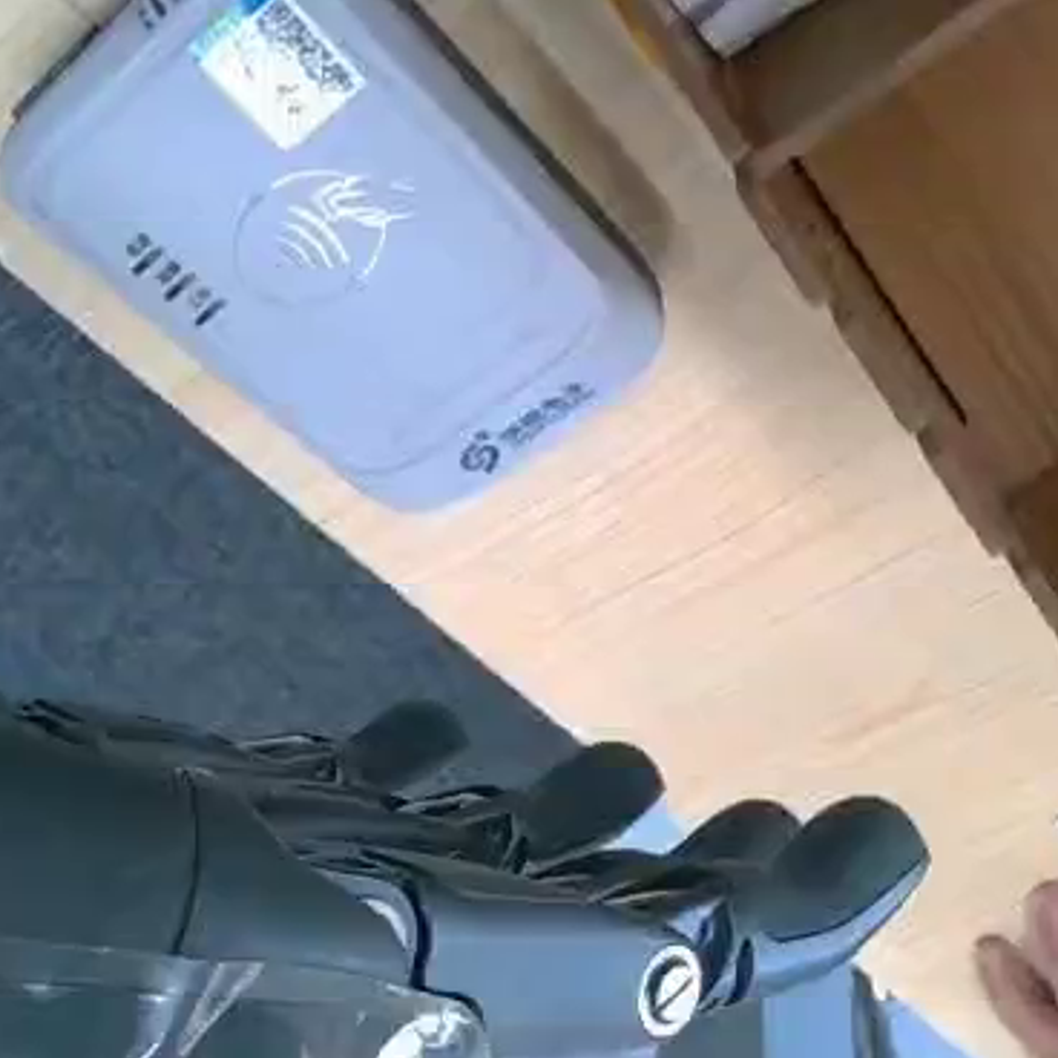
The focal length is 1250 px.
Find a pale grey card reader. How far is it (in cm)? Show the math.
Pixel: (271, 159)
Edge pixels: (124, 12), (553, 441)
Size in pixels = sqrt((553 - 124)^2 + (441 - 12)^2) = 607 px
Real size: about 12.6 cm
Distance from the camera = focal length * real size / size in pixels = 1250 * 12.6 / 607 = 25.9 cm
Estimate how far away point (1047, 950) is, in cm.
48.1
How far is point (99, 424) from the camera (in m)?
1.313
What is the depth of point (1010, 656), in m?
0.387
